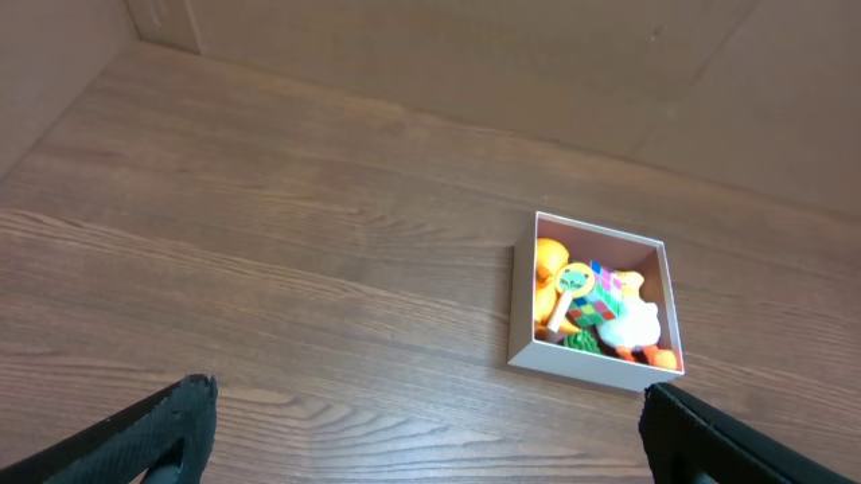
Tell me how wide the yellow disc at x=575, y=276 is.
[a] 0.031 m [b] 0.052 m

[b] 0.052 m

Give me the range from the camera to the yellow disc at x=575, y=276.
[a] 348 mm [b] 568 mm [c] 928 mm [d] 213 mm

[b] 568 mm

